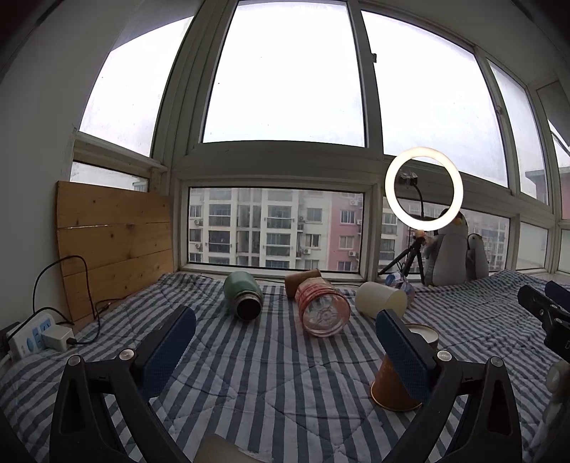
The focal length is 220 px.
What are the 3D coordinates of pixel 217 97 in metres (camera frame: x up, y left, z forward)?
(0.546, 0.258, 0.661)

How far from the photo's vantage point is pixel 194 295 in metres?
0.475

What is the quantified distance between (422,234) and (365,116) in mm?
445

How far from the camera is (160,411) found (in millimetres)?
141

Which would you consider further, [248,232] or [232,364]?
[248,232]

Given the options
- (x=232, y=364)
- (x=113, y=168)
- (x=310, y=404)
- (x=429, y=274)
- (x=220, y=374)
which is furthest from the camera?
(x=429, y=274)

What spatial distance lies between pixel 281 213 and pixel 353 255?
292 millimetres

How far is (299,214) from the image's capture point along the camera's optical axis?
74.5 cm

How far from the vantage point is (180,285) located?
20.74 inches

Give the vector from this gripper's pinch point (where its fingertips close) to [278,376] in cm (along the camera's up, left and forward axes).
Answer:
(-12.7, 0.9, 10.1)

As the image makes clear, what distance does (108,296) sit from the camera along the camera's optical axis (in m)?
0.362

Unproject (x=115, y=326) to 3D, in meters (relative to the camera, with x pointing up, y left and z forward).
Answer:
(-0.144, 0.295, 0.275)

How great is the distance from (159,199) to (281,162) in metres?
0.404

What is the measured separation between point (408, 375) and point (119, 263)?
0.568 m

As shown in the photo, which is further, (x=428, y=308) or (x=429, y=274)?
(x=429, y=274)

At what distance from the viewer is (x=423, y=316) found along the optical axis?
391 mm

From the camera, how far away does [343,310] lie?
1.100ft

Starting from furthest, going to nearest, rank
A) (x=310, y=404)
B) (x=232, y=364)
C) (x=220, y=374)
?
(x=232, y=364), (x=220, y=374), (x=310, y=404)

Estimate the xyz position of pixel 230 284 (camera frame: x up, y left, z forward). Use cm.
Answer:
(-8.2, 10.9, 41.7)

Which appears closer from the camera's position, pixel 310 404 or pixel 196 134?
pixel 310 404

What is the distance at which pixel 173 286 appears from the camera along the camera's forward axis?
0.513 meters

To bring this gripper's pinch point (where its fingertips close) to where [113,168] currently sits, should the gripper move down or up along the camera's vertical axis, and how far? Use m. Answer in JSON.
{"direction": "up", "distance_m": 0.229}

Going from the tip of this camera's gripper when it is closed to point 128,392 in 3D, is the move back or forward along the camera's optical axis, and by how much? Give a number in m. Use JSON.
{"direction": "back", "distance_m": 0.089}

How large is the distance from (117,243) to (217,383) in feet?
1.359

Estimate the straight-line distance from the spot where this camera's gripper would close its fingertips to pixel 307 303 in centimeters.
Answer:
21.2

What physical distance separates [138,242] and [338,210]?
2.092ft

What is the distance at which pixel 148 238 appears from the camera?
0.543 metres
